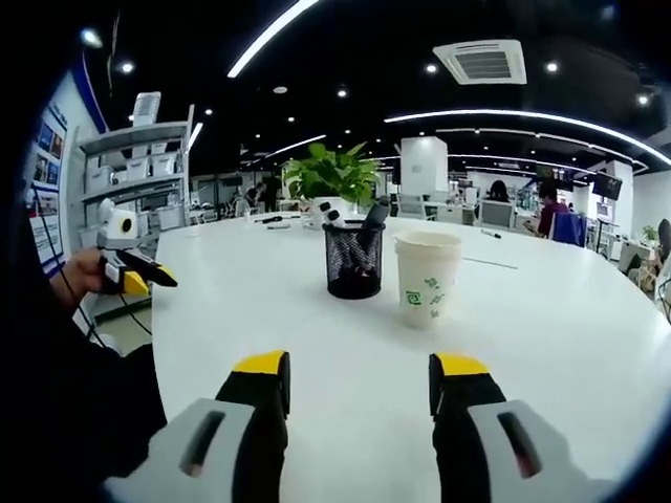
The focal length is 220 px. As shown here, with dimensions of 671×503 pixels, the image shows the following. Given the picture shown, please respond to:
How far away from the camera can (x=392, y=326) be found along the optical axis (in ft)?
0.773

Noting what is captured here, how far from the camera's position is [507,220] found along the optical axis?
213.6cm

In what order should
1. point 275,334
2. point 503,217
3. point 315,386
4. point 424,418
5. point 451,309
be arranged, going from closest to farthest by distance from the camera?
point 424,418 < point 315,386 < point 275,334 < point 451,309 < point 503,217

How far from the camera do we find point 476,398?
2.36 inches

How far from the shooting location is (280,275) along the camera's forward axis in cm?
39.2

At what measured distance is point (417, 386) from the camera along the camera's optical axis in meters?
0.149

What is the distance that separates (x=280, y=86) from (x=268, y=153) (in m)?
3.081

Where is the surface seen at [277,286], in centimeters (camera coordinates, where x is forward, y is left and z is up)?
(34.2, 12.1, -4.9)

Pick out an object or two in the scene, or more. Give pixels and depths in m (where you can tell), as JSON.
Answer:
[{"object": "black mesh pen holder", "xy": [353, 260]}, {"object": "paper cup", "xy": [427, 277], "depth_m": 0.204}, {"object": "large white meeting table", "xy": [315, 314], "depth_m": 0.261}]

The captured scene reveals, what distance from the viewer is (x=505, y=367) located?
14.8 cm

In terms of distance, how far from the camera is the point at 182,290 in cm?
30.7

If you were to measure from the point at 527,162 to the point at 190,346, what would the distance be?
7027 millimetres

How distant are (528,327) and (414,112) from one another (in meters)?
4.695

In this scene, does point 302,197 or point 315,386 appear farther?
point 302,197

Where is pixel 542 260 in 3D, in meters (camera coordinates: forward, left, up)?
(0.442, -0.524, -0.011)

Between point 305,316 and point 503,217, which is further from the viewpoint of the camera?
point 503,217

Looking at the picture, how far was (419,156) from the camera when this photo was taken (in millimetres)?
4855

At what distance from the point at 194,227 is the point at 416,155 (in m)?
5.098
